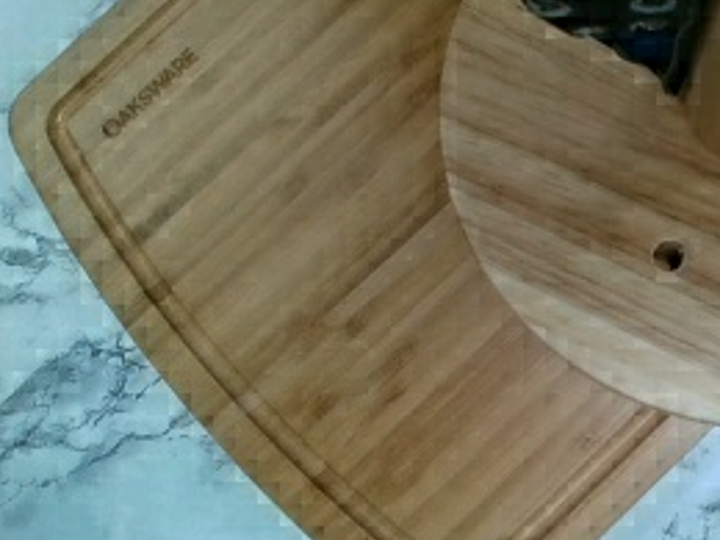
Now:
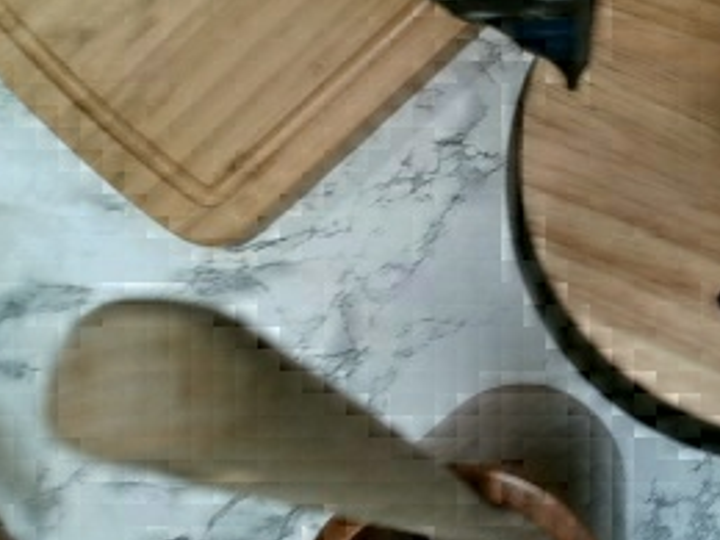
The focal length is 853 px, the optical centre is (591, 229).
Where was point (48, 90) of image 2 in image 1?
[280, 465]
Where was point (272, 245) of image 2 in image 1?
out of view
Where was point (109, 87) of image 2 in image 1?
[349, 465]
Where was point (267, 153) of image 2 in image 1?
[530, 539]
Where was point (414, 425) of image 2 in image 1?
out of view
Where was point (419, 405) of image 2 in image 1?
out of view
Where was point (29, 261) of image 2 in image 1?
out of view
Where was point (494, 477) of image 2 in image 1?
out of view
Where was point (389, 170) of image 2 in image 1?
out of view
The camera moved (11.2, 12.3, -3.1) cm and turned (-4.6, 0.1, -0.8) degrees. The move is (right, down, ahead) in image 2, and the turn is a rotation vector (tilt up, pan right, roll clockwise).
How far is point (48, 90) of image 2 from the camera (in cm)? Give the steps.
Match in image 1: (280, 465)
Lens distortion: small
With the camera's turn undone = (280, 465) rotated by (4.6, -0.1, 0.8) degrees = (281, 389)
Parallax in y = 389 − 90 = 299 px
Pixels from centre = 389 − 229 = 160 px
Depth = (focal length × move down − pixels from centre × move ahead) / parallax = (853 × 12.3 − 160 × (-3.1)) / 299 = (10491.9 − (-496)) / 299 = 10987.9 / 299 = 36.7 cm
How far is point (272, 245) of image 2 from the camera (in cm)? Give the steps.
Match in image 1: out of view, so can't triangulate
Estimated depth ≈ 38.1 cm
